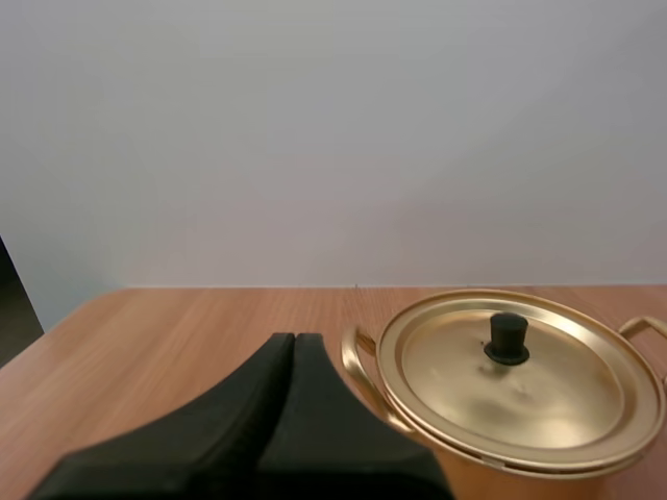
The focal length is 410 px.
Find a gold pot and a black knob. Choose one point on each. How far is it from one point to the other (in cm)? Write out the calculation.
Gold pot: pixel (549, 400), depth ~ 22.8 cm
Black knob: pixel (505, 348), depth ~ 25.2 cm
Offset in the image plane ~ 2.8 cm
Depth offset = 25.2 - 22.8 = 2.4 cm
Total distance = sqrt(offset in the image plane**2 + depth offset**2) = sqrt(2.8**2 + 2.4**2) = 3.7 cm
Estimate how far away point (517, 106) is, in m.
0.419
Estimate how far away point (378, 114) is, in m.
0.429
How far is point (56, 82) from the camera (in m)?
0.431
